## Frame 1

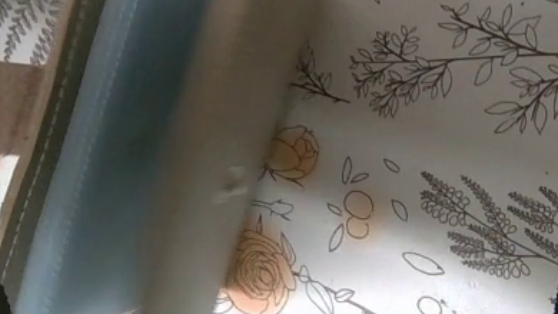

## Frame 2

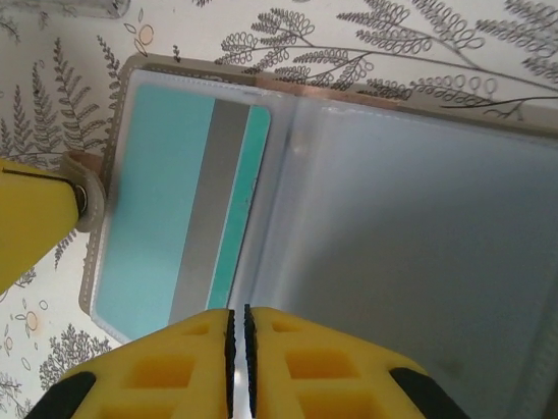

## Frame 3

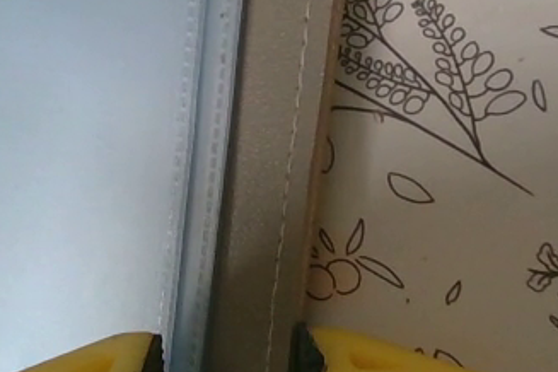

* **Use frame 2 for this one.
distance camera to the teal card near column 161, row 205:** 12.9 centimeters
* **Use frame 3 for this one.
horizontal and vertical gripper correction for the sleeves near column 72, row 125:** 2.4 centimeters left, 2.6 centimeters up
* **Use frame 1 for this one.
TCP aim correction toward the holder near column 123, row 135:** 3.5 centimeters left, 1.0 centimeters up
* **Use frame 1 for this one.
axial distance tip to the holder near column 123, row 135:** 4.0 centimeters
